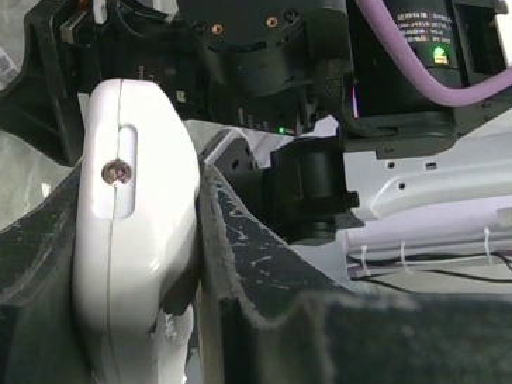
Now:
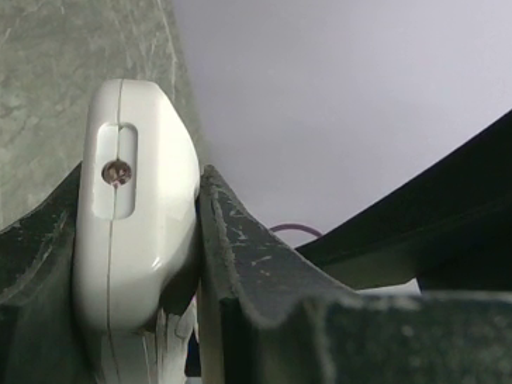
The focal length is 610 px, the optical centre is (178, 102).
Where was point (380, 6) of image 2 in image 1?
out of view
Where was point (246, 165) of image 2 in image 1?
hidden
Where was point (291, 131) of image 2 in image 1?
out of view
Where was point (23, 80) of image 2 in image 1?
out of view
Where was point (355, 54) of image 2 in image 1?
out of view
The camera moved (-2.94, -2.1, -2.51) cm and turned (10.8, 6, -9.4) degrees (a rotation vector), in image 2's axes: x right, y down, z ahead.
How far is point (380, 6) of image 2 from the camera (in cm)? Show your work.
Same point in image 1: out of view, so can't triangulate
Depth ≈ 73.4 cm
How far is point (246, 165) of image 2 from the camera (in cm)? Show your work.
Same point in image 1: hidden, so can't triangulate
Depth ≈ 82.9 cm
